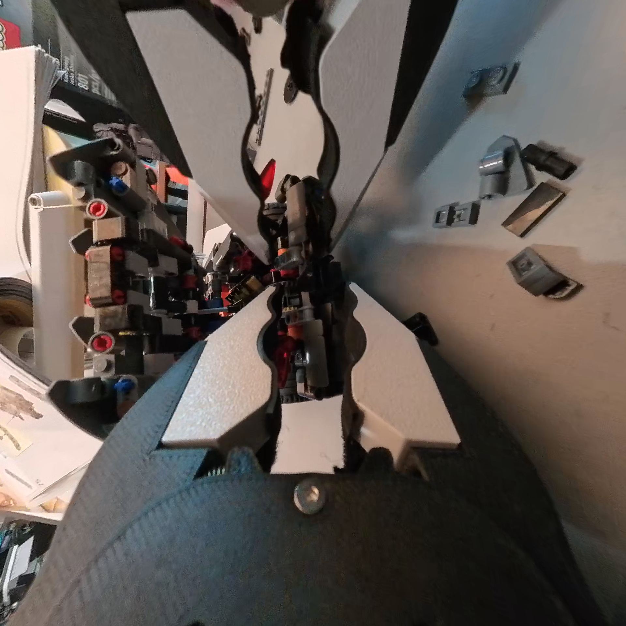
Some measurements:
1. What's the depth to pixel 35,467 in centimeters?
About 27.2 cm.
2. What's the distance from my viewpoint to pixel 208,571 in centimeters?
Somewhere near 4.1 cm.
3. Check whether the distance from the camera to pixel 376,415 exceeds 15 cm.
no
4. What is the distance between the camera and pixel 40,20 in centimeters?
The depth is 31.0 cm.
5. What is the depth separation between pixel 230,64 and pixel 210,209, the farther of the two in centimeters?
Approximately 36.1 cm.
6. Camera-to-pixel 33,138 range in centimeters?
Roughly 24.0 cm.
